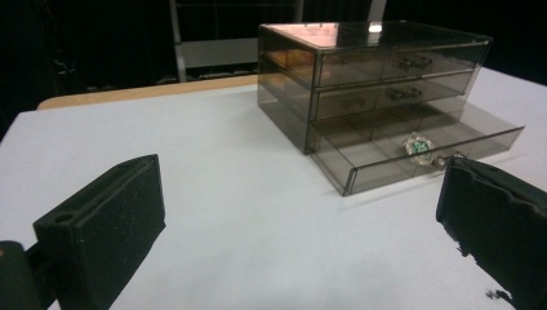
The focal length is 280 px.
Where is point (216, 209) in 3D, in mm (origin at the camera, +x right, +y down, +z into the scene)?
(-45, 43, 221)

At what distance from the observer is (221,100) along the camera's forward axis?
1.291 ft

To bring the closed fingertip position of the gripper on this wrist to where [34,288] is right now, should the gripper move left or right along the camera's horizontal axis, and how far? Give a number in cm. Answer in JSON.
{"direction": "left", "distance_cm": 5.2}

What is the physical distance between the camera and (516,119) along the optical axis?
382mm

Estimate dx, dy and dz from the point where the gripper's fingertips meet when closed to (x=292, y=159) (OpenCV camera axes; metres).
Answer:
(0.009, -0.003, 0.168)

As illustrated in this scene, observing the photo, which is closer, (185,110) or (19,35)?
(185,110)

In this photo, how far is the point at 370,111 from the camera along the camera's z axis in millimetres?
300

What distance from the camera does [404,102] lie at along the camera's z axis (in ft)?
1.004

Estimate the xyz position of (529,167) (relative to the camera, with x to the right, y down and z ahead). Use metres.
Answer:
(0.266, 0.012, 0.288)

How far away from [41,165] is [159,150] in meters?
0.104

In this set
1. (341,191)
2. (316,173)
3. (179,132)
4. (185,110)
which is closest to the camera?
(341,191)

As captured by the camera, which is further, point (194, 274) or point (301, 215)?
point (301, 215)

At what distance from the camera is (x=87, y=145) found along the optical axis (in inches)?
11.36

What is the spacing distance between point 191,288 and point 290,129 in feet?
0.613

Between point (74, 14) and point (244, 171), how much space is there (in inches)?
68.46

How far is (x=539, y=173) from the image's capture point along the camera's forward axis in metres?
0.281

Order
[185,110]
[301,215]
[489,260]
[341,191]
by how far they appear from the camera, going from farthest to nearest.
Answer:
[185,110] → [341,191] → [301,215] → [489,260]

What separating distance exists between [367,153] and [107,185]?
266 mm

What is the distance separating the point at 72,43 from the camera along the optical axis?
60.59 inches

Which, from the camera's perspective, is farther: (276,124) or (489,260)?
(276,124)

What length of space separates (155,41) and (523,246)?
1840 mm

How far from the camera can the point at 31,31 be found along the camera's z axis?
3.568 ft

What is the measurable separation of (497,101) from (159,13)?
1.635m

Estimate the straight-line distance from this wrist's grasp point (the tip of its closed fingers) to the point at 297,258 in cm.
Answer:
9.7

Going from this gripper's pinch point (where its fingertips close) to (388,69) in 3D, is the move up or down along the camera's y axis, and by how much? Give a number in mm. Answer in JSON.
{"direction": "up", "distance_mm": 92}

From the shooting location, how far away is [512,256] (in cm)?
6.4

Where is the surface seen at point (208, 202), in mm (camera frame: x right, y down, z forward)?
(-53, 38, 228)
